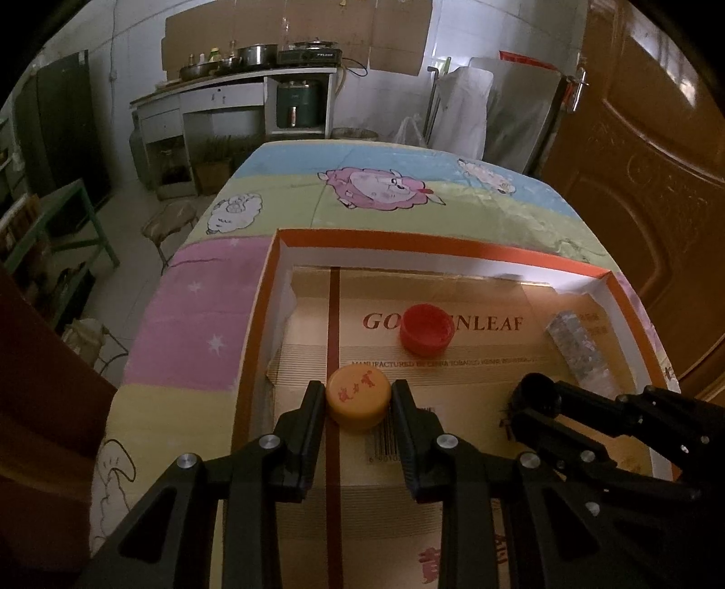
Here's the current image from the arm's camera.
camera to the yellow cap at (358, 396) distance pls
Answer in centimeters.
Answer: 11.3
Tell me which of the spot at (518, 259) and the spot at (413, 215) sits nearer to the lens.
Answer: spot at (518, 259)
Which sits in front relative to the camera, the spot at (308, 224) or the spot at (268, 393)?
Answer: spot at (268, 393)
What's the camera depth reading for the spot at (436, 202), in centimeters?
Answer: 26.6
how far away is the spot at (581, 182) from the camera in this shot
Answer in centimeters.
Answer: 56.5
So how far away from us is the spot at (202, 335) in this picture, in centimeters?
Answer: 14.3
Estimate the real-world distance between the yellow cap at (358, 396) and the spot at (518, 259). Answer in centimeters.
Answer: 15.6
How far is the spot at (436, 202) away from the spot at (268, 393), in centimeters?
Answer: 24.3
